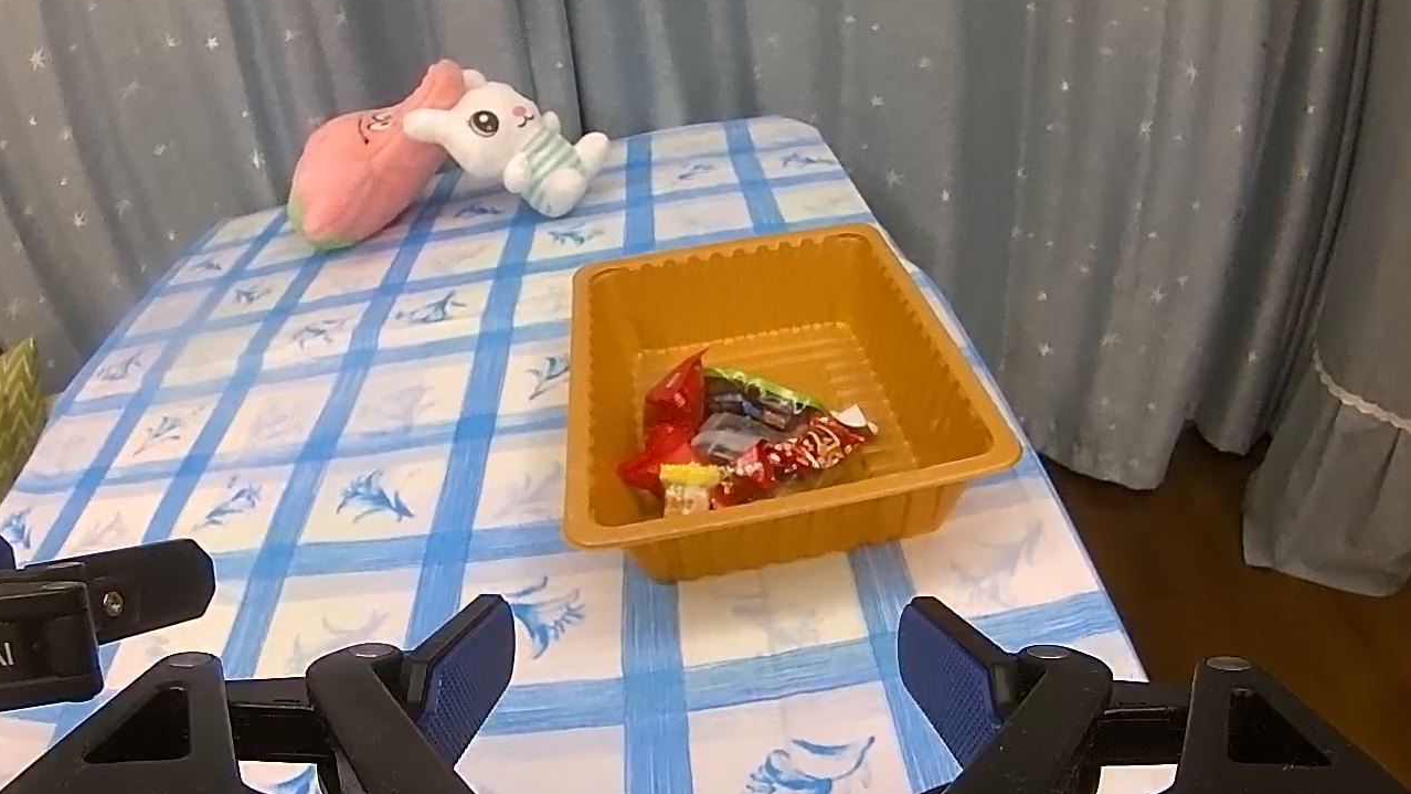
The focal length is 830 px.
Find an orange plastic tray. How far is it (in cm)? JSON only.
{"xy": [821, 314], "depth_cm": 57.0}
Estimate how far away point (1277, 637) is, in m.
1.081
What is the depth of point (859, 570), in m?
0.397
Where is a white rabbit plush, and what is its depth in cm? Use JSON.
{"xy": [497, 135], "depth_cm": 71.4}
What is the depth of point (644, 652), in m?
0.374
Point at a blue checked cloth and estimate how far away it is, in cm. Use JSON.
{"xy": [350, 423], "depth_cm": 55.0}
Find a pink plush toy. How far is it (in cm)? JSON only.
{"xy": [362, 175], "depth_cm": 73.3}
